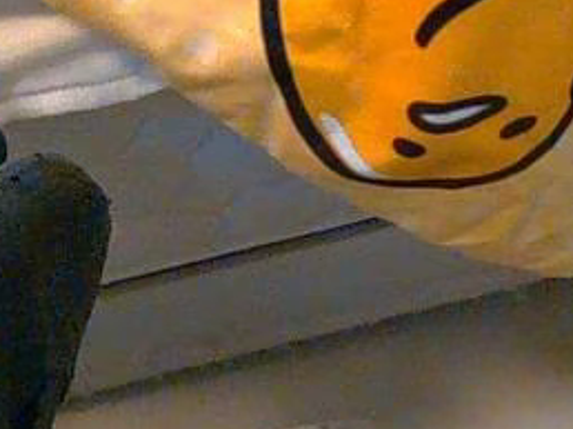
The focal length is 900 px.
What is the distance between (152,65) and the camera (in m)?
0.326

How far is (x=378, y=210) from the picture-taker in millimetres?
335

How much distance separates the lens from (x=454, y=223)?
1.122 feet

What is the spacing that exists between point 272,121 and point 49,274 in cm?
21.7

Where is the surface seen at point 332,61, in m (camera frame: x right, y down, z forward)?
(0.014, -0.049, 0.283)

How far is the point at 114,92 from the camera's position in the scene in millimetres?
331

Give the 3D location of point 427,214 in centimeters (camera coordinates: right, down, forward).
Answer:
(5.3, 0.0, 33.7)

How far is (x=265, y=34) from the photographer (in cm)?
27.9

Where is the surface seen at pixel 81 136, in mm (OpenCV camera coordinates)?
(-80, -31, 356)

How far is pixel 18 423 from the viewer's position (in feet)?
0.246

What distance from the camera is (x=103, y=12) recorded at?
0.282m

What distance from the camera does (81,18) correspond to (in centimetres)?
28.7

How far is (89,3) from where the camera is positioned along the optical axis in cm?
28.0

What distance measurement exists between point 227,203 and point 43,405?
36.8 centimetres
